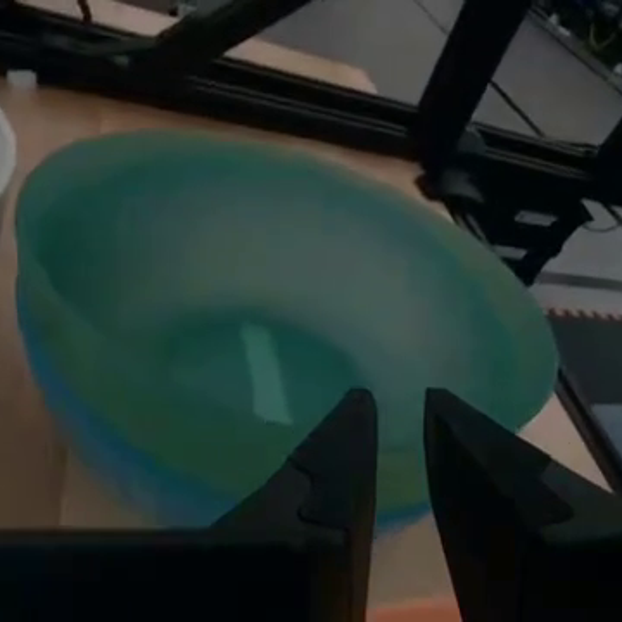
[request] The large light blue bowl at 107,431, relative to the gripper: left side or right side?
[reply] Left
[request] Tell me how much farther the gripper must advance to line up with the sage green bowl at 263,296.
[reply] ~14.3 centimetres
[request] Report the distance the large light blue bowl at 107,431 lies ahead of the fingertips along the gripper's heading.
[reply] ~1.9 centimetres
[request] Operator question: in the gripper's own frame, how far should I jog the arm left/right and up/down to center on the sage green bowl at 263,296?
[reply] Left by 5.1 centimetres, down by 2.2 centimetres
